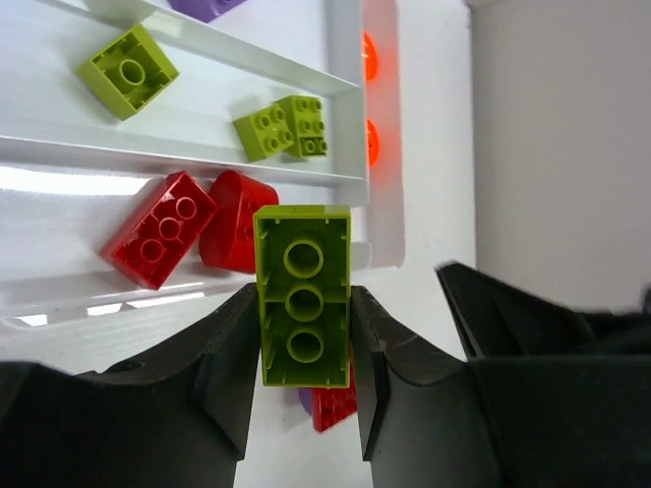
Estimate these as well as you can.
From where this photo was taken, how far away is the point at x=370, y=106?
Approximately 15.3 inches.
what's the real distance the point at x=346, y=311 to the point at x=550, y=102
Approximately 25.4 inches.
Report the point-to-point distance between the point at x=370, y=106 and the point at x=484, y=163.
approx 14.8 inches
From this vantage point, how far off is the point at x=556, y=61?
About 24.0 inches from the camera.
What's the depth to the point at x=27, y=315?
The point at x=27, y=315 sits about 7.6 inches away.
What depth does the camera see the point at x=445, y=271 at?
10.4 inches from the camera.
